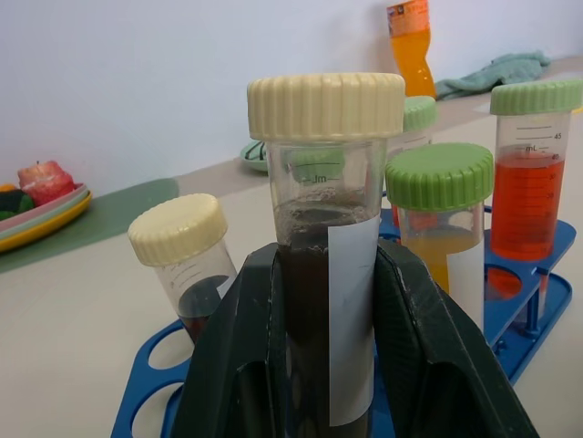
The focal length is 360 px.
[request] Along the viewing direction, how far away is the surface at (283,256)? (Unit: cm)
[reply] ~8.1 cm.
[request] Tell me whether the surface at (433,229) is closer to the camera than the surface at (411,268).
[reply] No.
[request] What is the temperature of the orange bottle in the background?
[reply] The photo cannot show that.
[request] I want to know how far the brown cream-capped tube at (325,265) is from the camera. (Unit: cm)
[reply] ~7.5 cm.
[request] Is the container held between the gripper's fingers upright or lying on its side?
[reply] The container held by the gripper is upright.
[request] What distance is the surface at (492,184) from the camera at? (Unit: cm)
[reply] ~11.6 cm.
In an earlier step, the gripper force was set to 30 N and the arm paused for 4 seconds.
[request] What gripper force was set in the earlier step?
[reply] 30 N.
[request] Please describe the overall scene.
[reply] A dark gripper holds a clear tube of dark liquid with a cream cap above a blue rack on a pale surface. Other capped tubes, some with green lids and red or yellow-orange liquid, stand nearby. In the background are stacked colourful plates with items on them, an orange bottle and a greyish-green cloth.
